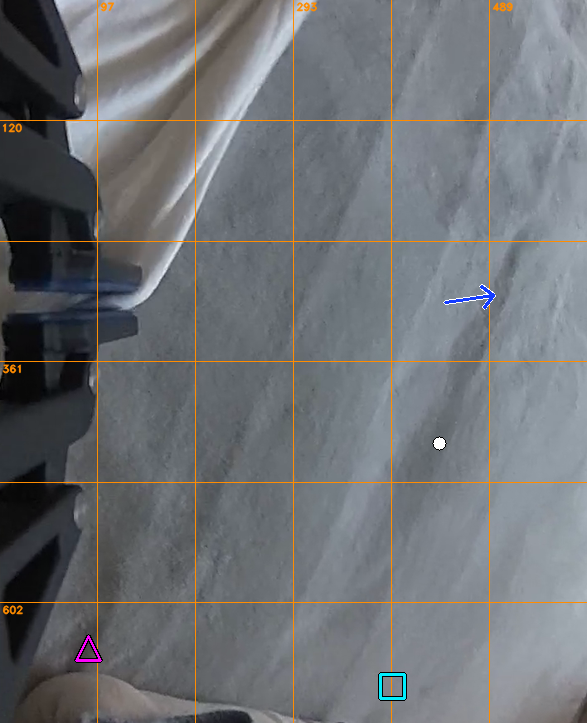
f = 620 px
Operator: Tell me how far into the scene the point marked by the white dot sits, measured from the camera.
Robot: 28.7 cm
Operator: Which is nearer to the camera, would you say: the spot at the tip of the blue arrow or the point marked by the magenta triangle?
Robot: The point marked by the magenta triangle
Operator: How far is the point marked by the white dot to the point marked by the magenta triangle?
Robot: 18.1 cm
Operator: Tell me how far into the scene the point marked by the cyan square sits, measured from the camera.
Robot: 30.3 cm
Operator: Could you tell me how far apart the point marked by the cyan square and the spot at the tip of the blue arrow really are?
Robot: 21.7 cm
